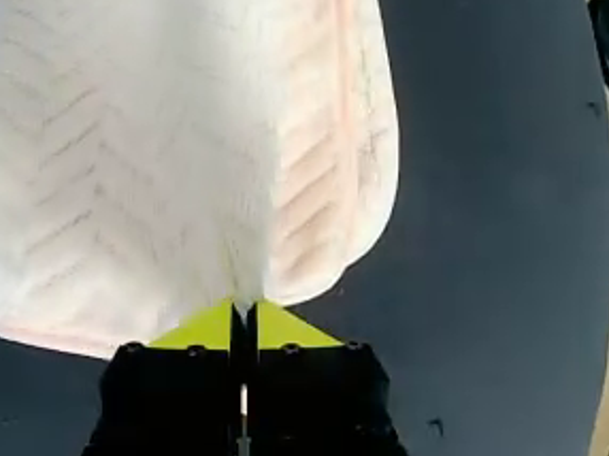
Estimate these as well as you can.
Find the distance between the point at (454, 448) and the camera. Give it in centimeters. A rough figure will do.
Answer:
The depth is 28 cm.
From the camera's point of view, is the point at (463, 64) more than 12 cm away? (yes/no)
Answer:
Yes
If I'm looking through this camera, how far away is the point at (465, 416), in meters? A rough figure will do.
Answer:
I'd say 0.28 m.
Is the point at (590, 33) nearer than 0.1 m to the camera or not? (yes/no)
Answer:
No
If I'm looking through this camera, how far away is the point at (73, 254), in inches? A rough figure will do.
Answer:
Close to 6 in.
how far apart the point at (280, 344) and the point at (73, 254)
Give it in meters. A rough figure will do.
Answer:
That's roughly 0.11 m.
